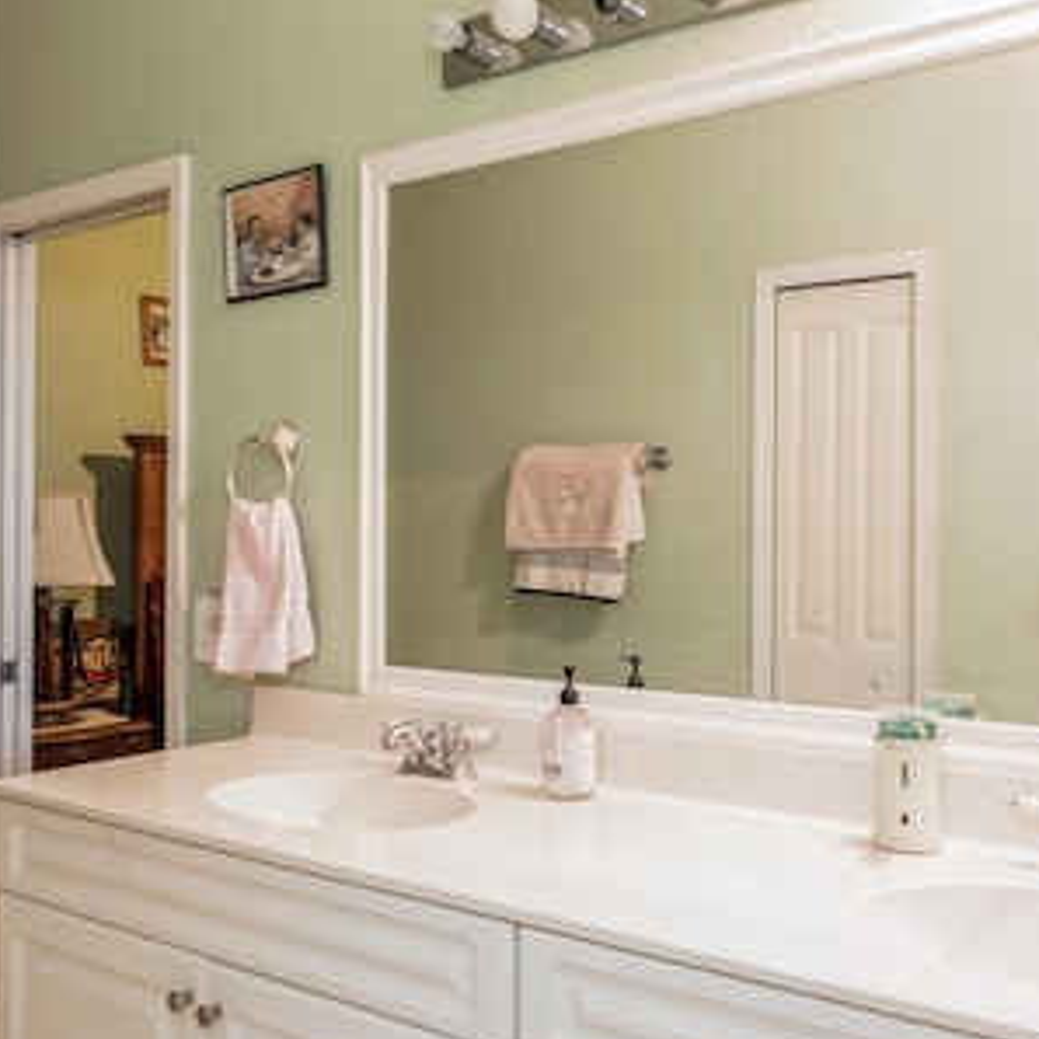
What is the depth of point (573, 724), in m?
1.674
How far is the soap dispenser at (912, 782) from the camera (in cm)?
139.2
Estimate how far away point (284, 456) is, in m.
2.154
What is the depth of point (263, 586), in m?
2.066
